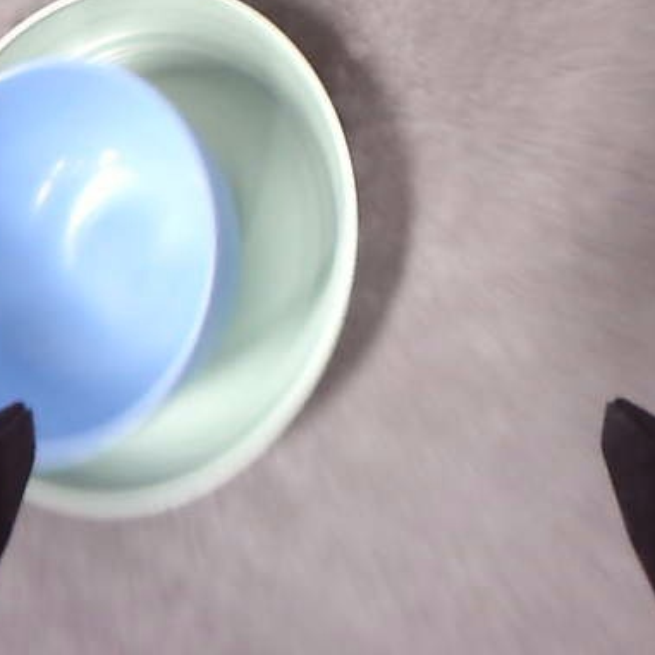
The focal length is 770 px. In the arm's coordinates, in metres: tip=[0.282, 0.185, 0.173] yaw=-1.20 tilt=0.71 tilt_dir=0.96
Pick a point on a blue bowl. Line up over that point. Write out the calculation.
Blue bowl: pixel (61, 255)
Where the gripper would land: (508, 415)
Gap right in the picture: about -0.171 m
Gap up in the picture: about 0.060 m
Picture right, in the arm's axes = (cos(yaw), sin(yaw)) = (cos(-1.20), sin(-1.20)) = (0.362, -0.932)
Picture up, in the arm's axes = (-sin(yaw), cos(yaw)) = (0.932, 0.362)
Move = gap right * picture right + gap up * picture up = -0.171 * (0.362, -0.932) + 0.060 * (0.932, 0.362) = (-0.006, 0.181) m
Target = tip + move = (0.282, 0.185) + (-0.006, 0.181) = (0.276, 0.366) m
Length of the move = sqrt((-0.006)^2 + 0.181^2) = 0.181 m
Already lined up (within 0.02 m)? 0.181 >= 0.02, so no
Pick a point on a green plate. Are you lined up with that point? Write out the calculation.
Green plate: pixel (210, 52)
Where the gripper would land: (508, 415)
Gap right in the picture: about -0.108 m
Gap up in the picture: about 0.139 m
Picture right, in the arm's axes = (cos(yaw), sin(yaw)) = (cos(-1.20), sin(-1.20)) = (0.362, -0.932)
Picture up, in the arm's axes = (-sin(yaw), cos(yaw)) = (0.932, 0.362)
Move = gap right * picture right + gap up * picture up = -0.108 * (0.362, -0.932) + 0.139 * (0.932, 0.362) = (0.090, 0.151) m
Target = tip + move = (0.282, 0.185) + (0.090, 0.151) = (0.372, 0.336) m
Length of the move = sqrt(0.090^2 + 0.151^2) = 0.176 m
Lined up (within 0.02 m)? 0.176 >= 0.02, so no
